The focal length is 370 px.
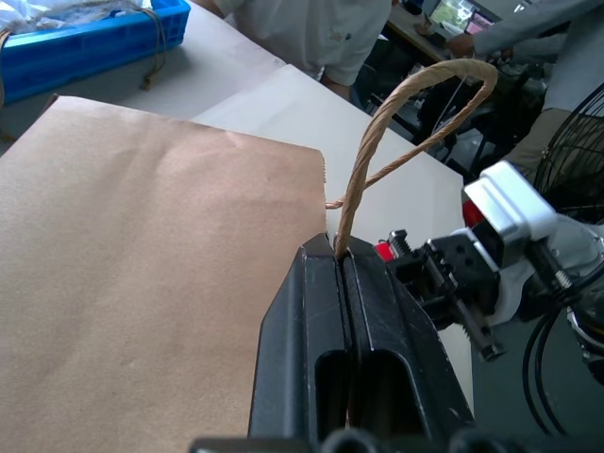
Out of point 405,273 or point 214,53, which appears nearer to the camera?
point 405,273

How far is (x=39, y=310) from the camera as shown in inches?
4.59

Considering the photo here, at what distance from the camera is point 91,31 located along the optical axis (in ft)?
1.115

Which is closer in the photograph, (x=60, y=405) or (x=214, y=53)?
(x=60, y=405)

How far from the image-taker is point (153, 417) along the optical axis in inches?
4.52

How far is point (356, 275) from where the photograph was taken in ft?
0.231

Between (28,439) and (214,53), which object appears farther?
(214,53)

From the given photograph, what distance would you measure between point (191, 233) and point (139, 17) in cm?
35.3

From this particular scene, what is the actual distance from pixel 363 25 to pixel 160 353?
926 millimetres

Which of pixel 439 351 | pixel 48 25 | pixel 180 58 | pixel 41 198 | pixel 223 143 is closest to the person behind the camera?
pixel 439 351

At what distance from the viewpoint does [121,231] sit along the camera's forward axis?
151mm

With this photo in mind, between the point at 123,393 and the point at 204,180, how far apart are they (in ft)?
0.328

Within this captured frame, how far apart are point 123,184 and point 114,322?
6.7cm

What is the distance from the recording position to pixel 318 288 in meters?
0.069

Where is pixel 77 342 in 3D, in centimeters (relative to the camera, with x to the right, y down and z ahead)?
(-7.3, 3.7, 12.0)

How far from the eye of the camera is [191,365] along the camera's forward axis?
0.415ft

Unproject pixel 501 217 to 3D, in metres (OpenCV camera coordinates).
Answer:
(0.107, -0.006, 0.197)

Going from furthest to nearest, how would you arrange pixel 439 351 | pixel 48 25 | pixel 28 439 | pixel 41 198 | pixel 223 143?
1. pixel 48 25
2. pixel 223 143
3. pixel 41 198
4. pixel 28 439
5. pixel 439 351

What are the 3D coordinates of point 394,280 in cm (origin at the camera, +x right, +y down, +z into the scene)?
(1.7, 1.0, 7.0)

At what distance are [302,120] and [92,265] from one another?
0.437 metres

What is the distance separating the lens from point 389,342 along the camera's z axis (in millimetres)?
61

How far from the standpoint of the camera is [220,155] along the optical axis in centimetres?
19.6
